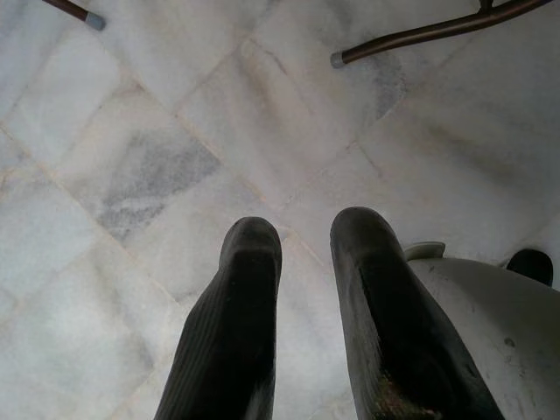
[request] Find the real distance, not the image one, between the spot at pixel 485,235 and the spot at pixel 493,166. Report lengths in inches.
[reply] ~4.6 inches
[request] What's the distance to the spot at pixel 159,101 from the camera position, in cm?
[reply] Somewhere near 65.9 centimetres.
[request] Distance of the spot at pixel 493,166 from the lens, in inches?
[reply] It's 23.3 inches away.
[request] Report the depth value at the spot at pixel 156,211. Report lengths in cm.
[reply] Around 66.9 centimetres.
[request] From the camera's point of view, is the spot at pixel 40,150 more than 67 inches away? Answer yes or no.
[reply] no
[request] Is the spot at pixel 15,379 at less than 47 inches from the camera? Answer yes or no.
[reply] yes
